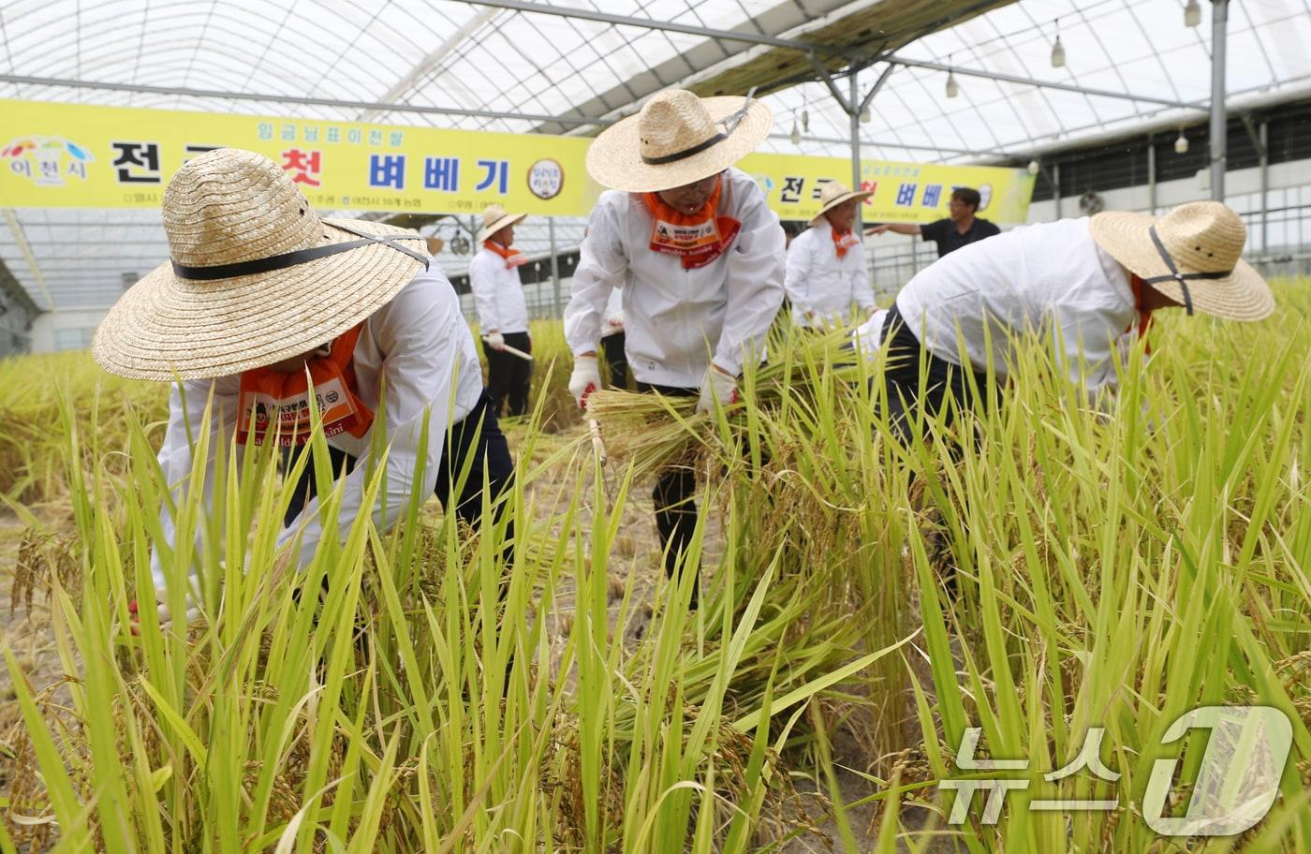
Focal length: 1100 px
the straw hat near (x=249, y=274)–the orange neck scarf near (x=292, y=398) distance = 0.6ft
the straw hat near (x=249, y=274) end-to-end length = 1.3ft
